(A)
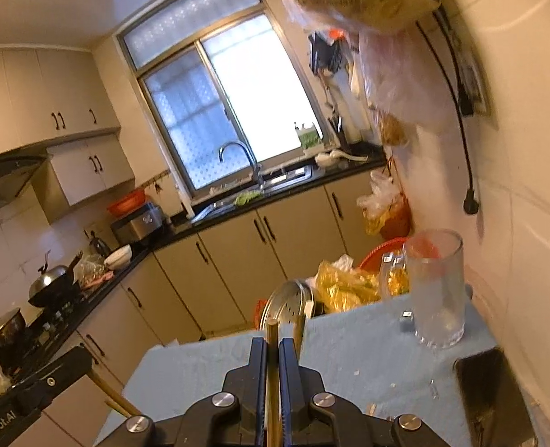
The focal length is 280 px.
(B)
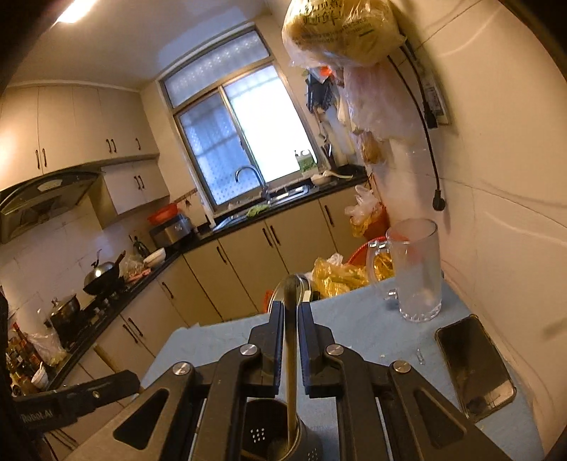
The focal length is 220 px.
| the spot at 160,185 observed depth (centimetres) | 180 |
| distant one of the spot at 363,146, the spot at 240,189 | spot at 240,189 |
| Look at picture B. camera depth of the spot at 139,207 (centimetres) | 157 |
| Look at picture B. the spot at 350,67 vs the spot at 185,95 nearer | spot at 350,67 |
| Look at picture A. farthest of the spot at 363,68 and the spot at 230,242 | spot at 230,242 |
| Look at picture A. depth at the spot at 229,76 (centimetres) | 183 |
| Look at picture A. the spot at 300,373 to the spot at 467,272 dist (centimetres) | 72 |
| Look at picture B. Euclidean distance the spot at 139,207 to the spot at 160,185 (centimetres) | 35 |
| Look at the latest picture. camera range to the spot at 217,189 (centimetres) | 203 |
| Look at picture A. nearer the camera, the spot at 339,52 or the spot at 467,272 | spot at 467,272 |
